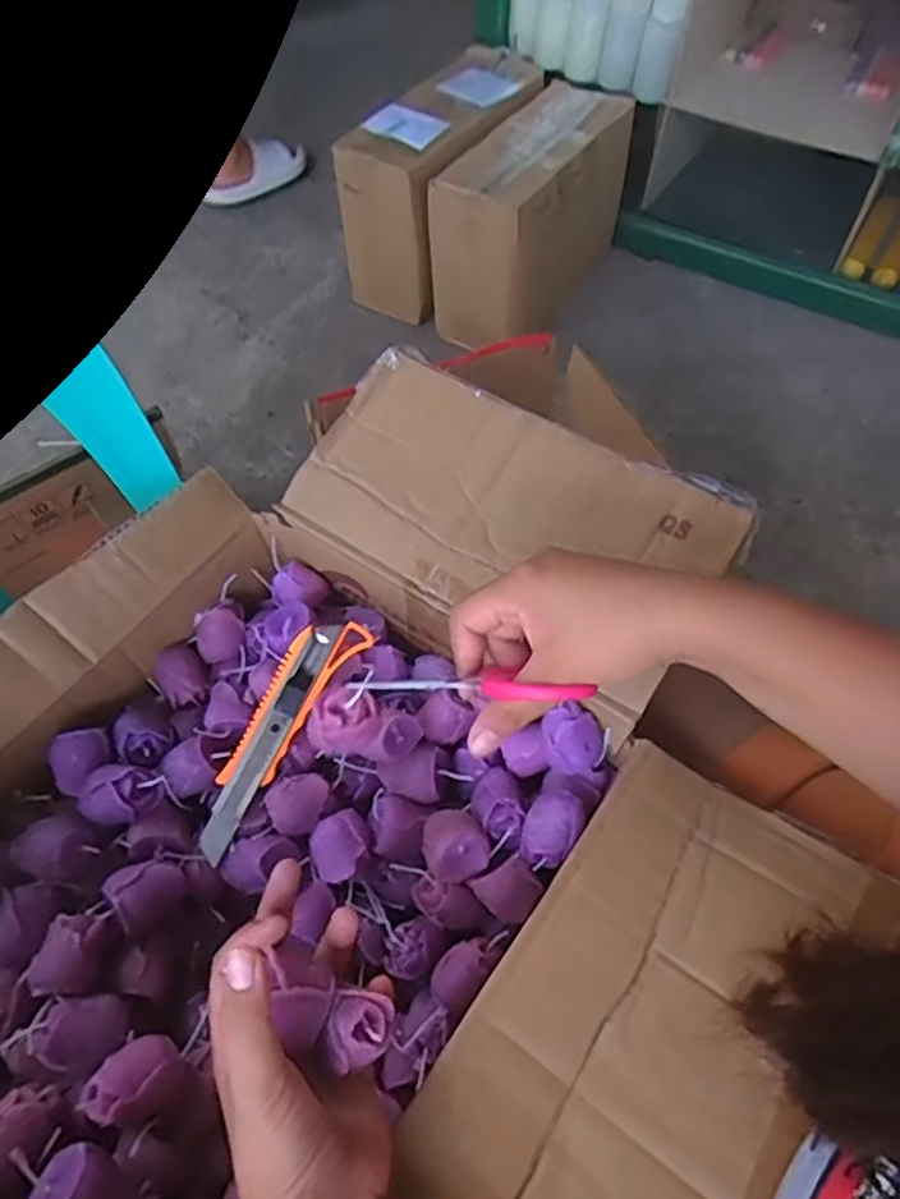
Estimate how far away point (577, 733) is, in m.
0.447
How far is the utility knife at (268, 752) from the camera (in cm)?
48.6
